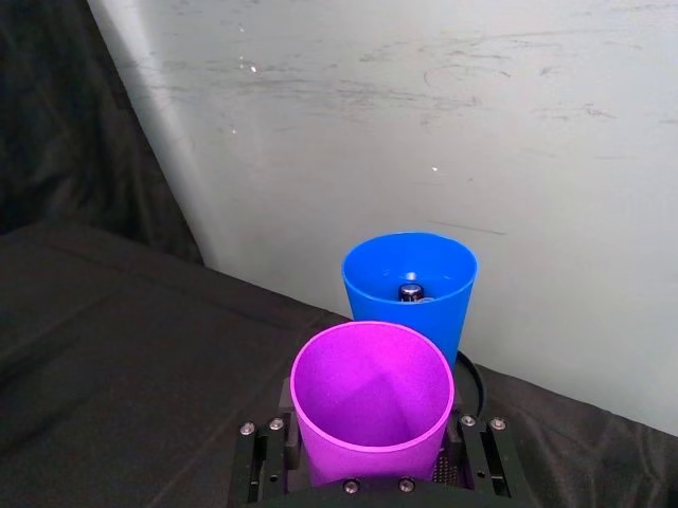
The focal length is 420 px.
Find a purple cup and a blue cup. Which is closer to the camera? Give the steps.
Purple cup: pixel (373, 386), depth: about 14.0 cm
Blue cup: pixel (429, 259), depth: about 20.1 cm
Compare the depths: 14.0 < 20.1
Closer: purple cup
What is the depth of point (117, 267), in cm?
56.6
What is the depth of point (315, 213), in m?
0.808
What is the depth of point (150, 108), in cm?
90.4
